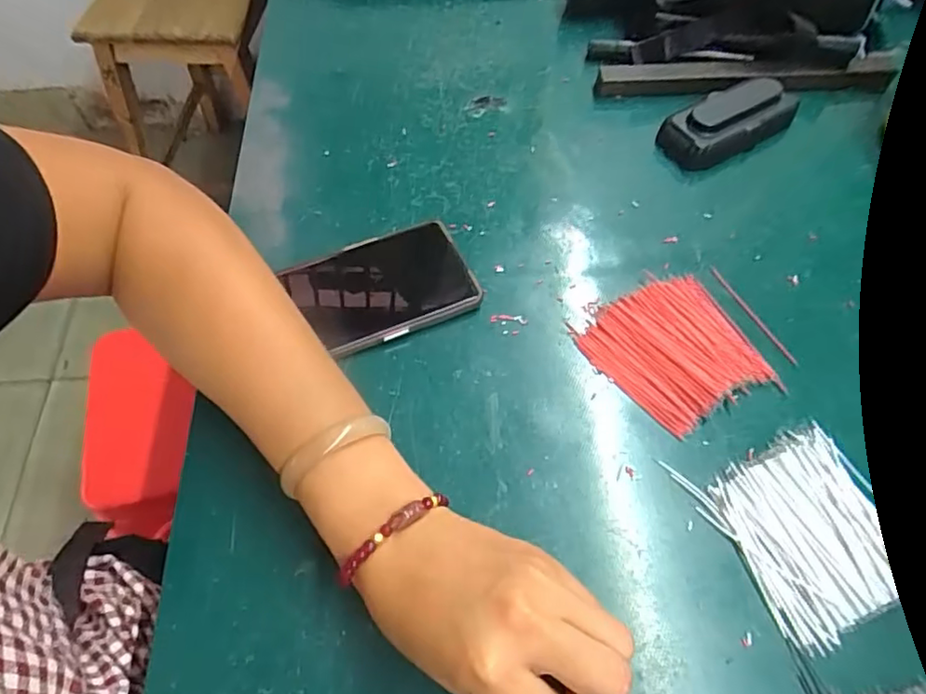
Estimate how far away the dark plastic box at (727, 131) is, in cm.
45.1
